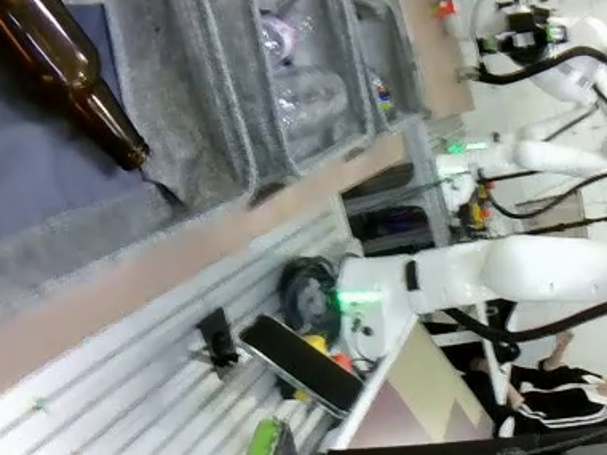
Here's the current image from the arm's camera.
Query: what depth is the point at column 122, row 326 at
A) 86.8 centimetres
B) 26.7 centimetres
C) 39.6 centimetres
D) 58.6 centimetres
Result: D
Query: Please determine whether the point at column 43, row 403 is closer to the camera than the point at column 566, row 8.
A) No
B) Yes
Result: B
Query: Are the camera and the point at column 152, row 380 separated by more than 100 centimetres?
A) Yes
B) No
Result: B
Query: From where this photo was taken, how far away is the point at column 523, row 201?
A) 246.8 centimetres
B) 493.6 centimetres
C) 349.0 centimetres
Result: A
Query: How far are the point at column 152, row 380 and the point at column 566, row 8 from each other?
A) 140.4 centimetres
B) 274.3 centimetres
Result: B
